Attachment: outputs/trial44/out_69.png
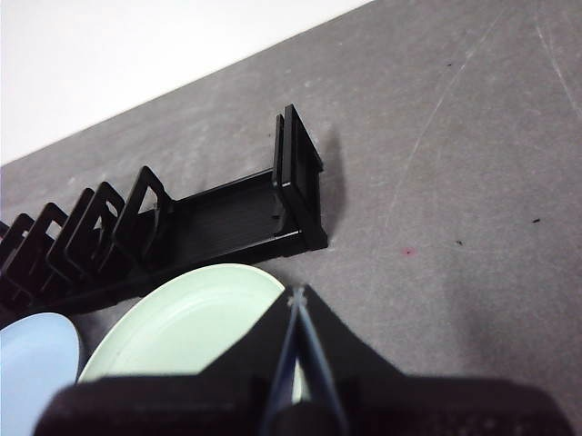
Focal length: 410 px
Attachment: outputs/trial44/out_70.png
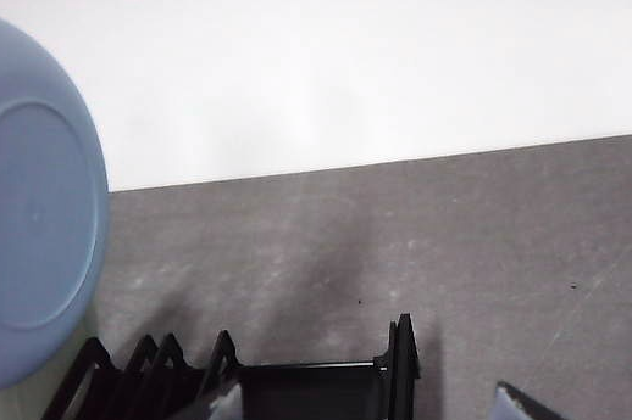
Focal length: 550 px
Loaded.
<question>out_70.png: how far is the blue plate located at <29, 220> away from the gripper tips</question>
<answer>10.2 inches.</answer>
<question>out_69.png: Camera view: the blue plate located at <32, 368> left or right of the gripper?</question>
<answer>Left.</answer>
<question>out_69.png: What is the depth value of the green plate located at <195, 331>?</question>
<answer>14.0 inches.</answer>
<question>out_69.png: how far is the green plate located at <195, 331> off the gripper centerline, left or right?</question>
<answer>Left 3.5 inches.</answer>
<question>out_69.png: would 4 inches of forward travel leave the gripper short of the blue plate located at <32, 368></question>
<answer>Yes.</answer>
